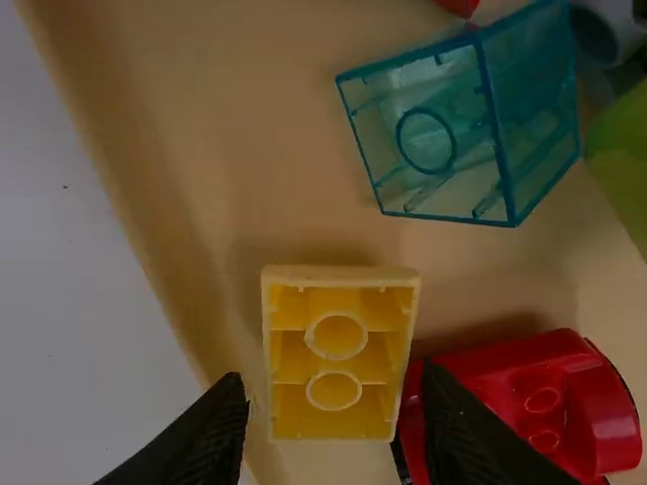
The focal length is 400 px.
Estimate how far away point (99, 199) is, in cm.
10.0
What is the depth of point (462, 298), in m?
0.11
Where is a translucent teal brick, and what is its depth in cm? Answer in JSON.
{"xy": [434, 142], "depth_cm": 7.4}
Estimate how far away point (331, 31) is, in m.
0.08
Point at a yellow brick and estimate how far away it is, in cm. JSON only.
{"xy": [338, 403], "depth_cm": 9.2}
